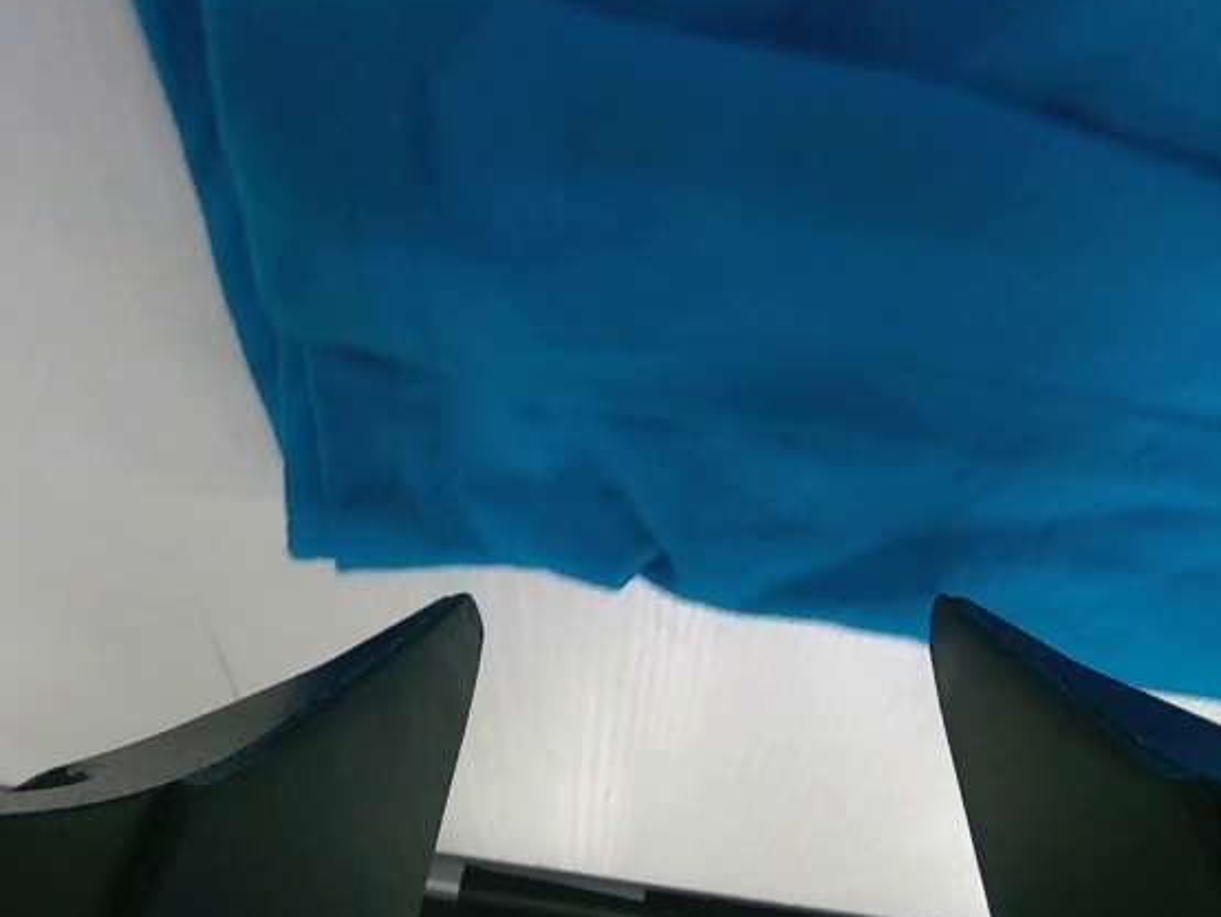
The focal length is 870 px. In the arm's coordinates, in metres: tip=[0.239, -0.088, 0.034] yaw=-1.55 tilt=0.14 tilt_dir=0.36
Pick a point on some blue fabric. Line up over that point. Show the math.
Blue fabric: pixel (845, 298)
Going straight down, the gripper lands at: (704, 566)
Error right in the image ≈ 0.021 m
Error up in the image ≈ 0.052 m
Image right, in the arm's axes = (cos(yaw), sin(yaw)) = (cos(-1.55), sin(-1.55)) = (0.021, -1.000)
Image up, in the arm's axes = (-sin(yaw), cos(yaw)) = (1.000, 0.021)
Move = error right * image right + error up * image up = 0.021 * (0.021, -1.000) + 0.052 * (1.000, 0.021) = (0.052, -0.020) m
Target = tip + move = (0.239, -0.088) + (0.052, -0.020) = (0.291, -0.108) m
Distance to move = sqrt(0.052^2 + (-0.020)^2) = 0.056 m
Lined up before moving (within 0.02 m)? 0.056 >= 0.02, so no
